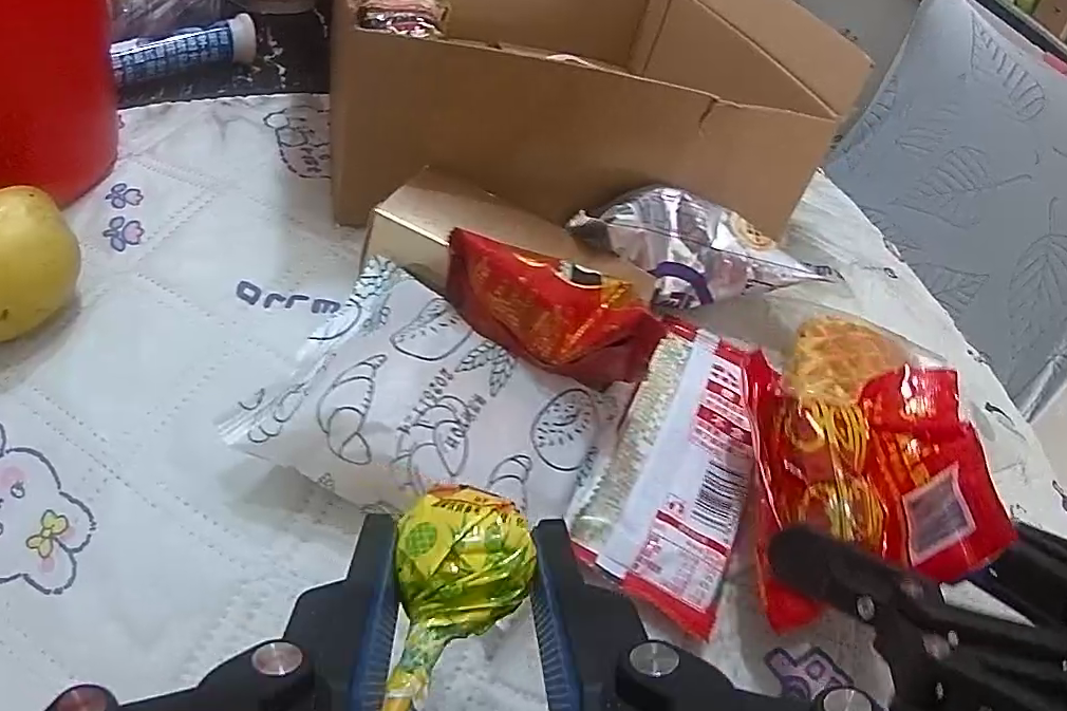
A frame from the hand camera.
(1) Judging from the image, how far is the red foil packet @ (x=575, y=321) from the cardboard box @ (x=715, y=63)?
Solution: about 11.3 in
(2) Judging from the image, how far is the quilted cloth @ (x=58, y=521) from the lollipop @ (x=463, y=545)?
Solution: about 5.2 in
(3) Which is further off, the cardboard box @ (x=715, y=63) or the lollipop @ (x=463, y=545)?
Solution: the cardboard box
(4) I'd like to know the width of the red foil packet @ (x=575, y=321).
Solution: about 1.2 in
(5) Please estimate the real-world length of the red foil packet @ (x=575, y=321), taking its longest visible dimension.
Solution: about 2.5 in
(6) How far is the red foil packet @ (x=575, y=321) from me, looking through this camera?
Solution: about 6.9 in
